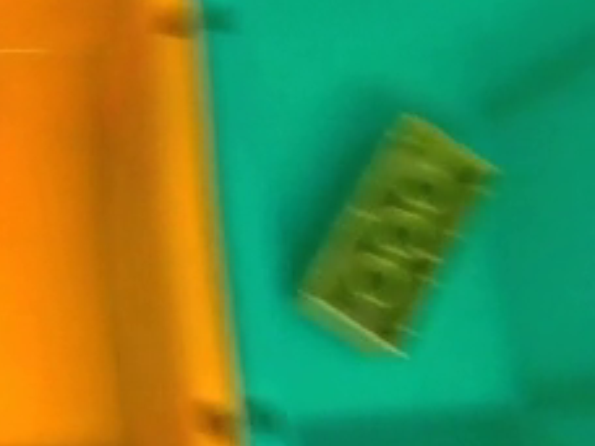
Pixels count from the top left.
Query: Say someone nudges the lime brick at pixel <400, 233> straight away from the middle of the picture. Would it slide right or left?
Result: right
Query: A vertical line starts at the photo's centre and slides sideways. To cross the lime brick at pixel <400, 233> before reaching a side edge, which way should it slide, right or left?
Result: right
